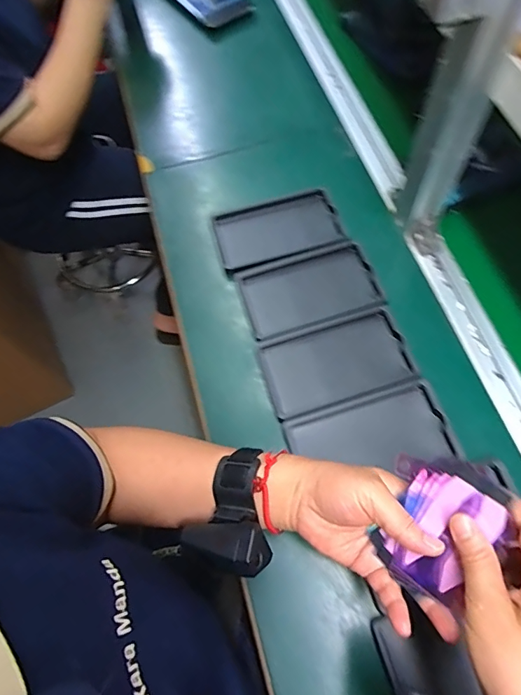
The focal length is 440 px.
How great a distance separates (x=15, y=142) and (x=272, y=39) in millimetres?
434

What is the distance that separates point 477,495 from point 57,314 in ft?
4.09

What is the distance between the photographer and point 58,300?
1288 millimetres

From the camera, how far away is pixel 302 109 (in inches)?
25.55

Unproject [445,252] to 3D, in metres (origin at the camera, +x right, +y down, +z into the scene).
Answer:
(0.226, -0.116, 0.542)

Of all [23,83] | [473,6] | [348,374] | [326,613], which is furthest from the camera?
[23,83]

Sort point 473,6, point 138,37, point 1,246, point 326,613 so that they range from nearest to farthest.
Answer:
point 473,6 → point 326,613 → point 138,37 → point 1,246

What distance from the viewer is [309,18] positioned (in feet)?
2.41

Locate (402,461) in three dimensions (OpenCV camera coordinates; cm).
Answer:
(10.3, 8.3, 32.2)

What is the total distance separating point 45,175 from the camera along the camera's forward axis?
788 mm

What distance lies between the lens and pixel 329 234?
54.5 centimetres

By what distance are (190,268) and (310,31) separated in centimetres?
48.0

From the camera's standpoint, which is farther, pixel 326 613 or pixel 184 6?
pixel 184 6

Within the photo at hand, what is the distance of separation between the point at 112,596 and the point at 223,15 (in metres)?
0.84

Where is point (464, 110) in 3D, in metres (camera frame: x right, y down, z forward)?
(0.185, -0.214, 0.400)

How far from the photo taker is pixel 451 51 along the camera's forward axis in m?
0.37

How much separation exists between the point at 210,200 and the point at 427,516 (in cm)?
45.4

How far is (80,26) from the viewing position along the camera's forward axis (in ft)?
2.18

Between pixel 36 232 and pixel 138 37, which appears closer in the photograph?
pixel 138 37

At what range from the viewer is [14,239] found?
870 millimetres

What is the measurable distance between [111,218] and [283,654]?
0.84 m

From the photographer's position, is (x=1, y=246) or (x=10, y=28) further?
(x=1, y=246)

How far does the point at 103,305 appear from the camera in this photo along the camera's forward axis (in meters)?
1.30
